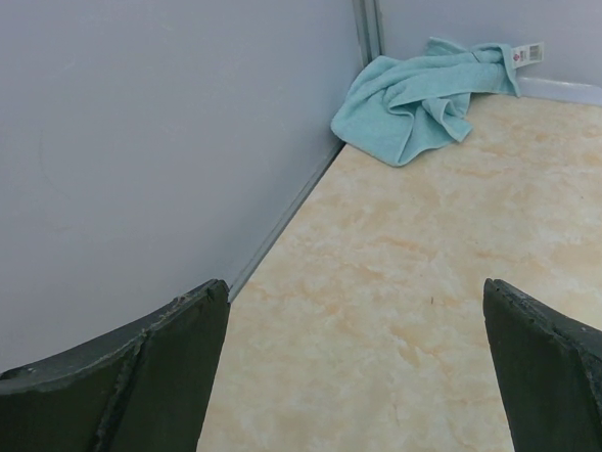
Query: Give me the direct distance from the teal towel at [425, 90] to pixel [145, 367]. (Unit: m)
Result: 0.614 metres.
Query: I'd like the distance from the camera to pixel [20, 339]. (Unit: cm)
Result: 37.4 centimetres.
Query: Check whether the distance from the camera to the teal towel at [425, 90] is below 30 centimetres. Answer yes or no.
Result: No.
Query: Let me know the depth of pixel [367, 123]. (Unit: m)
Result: 0.648 metres.
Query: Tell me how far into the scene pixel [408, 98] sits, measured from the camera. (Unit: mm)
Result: 628 millimetres.
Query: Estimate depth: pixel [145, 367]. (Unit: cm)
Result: 9.6 centimetres.
